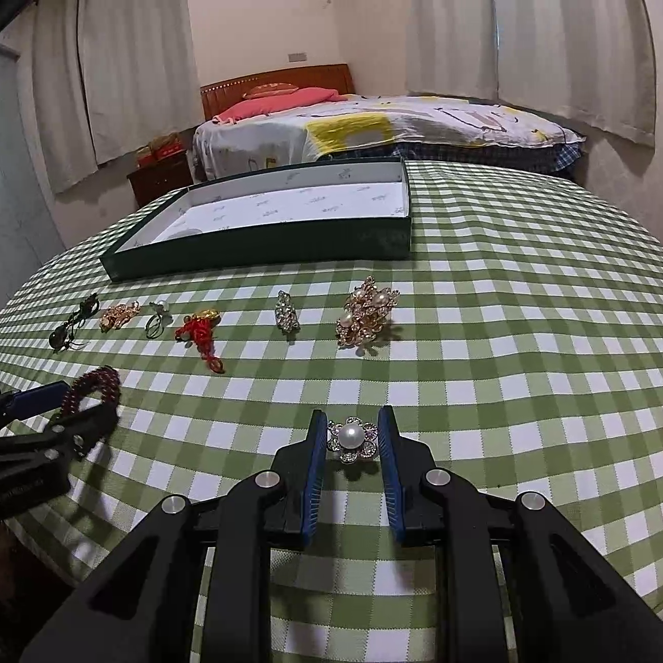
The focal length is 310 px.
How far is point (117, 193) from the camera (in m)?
1.75
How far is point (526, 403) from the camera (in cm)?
13.4
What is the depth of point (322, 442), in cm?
10.0
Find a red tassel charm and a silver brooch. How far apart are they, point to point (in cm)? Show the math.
Red tassel charm: at (197, 328), depth ≈ 18.1 cm
Silver brooch: at (353, 438), depth ≈ 11.8 cm
Gap across the image ≈ 10.9 cm
Depth gap = 18.1 - 11.8 = 6.3 cm
Straight-line distance = sqrt(gap across the image^2 + depth gap^2) = sqrt(10.9^2 + 6.3^2) = 12.6 cm
